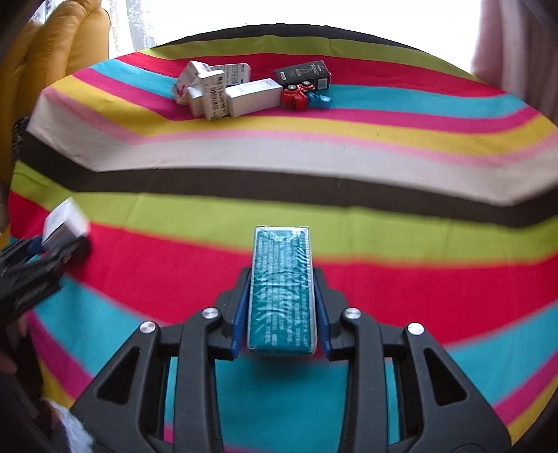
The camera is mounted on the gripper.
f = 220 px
Query: How far does the teal box at pixel (280, 285) lie from the point of view of this shot?
Result: roughly 9.6cm
Query: Quick sanity check: the surface at (281, 233) more than 5cm out from the camera?
Result: yes
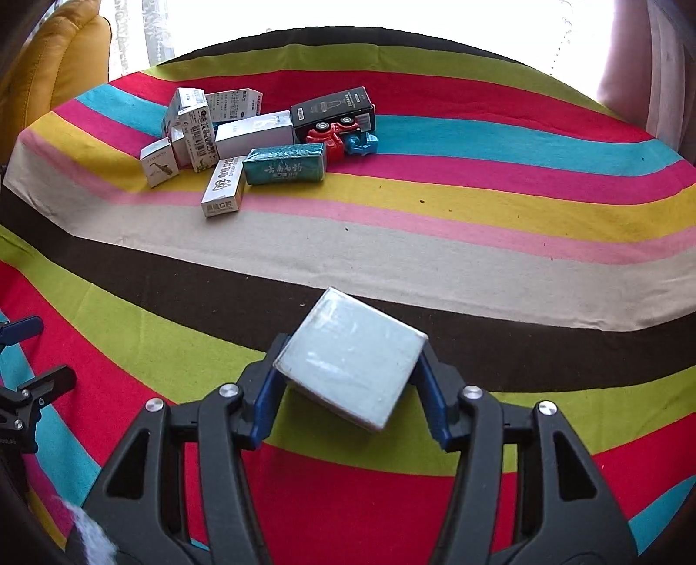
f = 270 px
Query: How far does the teal packet at pixel (285, 165) lie from the point of view of this shot?
Result: roughly 20.8cm
Query: Quick sanity check: the striped tablecloth at pixel (435, 270) more than 32cm out from the camera?
Result: no
